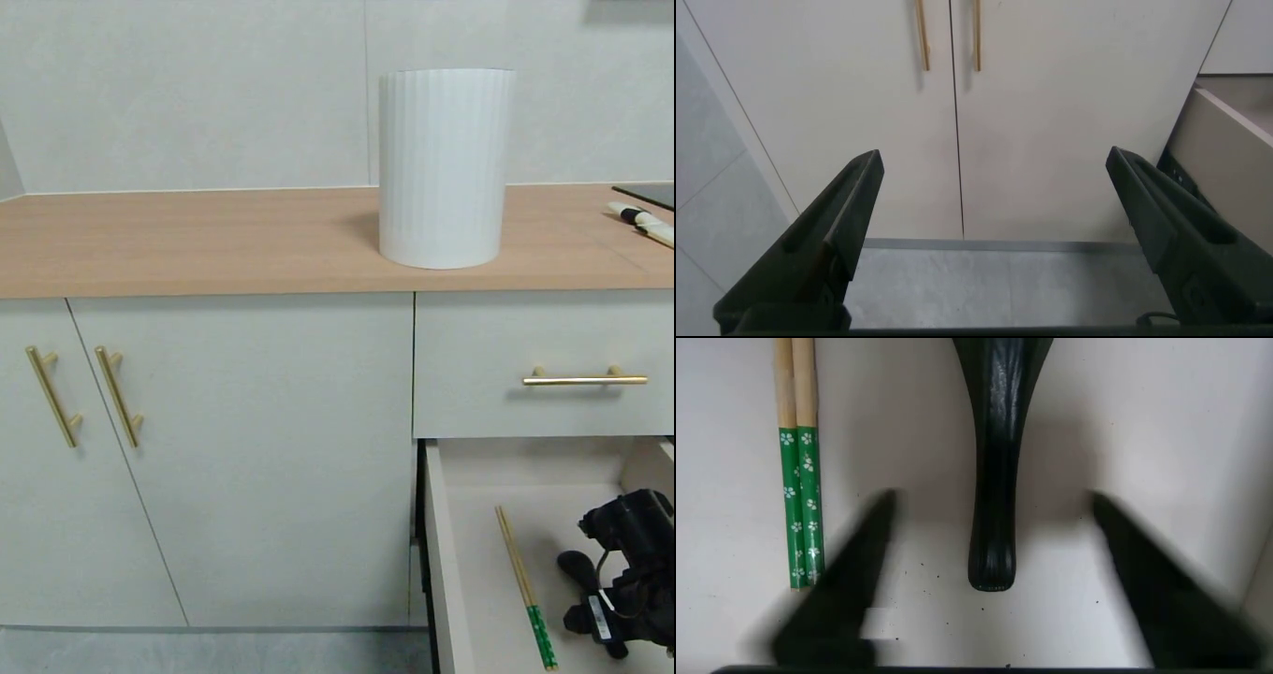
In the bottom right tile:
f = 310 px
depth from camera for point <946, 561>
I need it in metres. 0.161
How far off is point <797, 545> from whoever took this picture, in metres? 0.148
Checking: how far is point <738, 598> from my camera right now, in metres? 0.163
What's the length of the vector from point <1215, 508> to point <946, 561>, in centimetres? 14.0
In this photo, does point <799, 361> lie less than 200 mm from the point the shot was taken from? Yes
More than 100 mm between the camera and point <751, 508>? Yes
